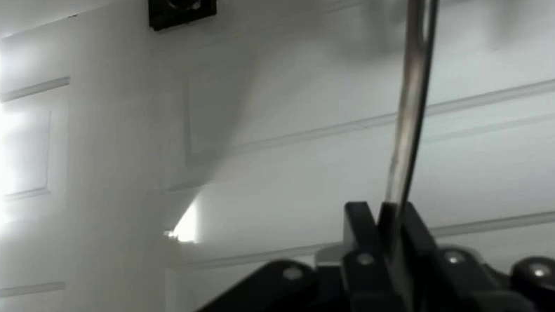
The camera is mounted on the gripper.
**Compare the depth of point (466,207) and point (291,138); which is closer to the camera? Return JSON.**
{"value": "point (466,207)"}

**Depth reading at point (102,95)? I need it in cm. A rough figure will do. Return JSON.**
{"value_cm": 77}

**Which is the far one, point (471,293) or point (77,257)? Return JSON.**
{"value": "point (77,257)"}

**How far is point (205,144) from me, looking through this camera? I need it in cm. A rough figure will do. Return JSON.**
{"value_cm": 69}

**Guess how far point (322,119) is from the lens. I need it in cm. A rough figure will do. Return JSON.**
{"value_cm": 64}

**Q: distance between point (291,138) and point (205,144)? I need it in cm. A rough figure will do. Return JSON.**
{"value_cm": 12}

